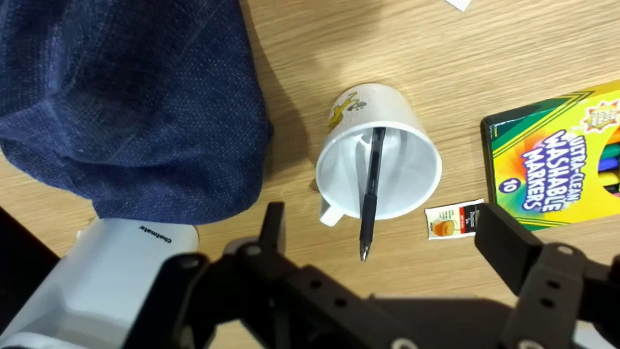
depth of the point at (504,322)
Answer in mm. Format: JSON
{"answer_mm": 84}
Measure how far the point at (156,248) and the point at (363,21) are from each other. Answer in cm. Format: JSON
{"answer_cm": 30.2}
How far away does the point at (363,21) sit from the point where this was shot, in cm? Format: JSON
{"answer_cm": 28.2}
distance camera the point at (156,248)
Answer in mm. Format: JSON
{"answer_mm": 376}
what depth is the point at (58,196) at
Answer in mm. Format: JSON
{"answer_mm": 418}
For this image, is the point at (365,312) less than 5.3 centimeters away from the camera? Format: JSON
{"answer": false}
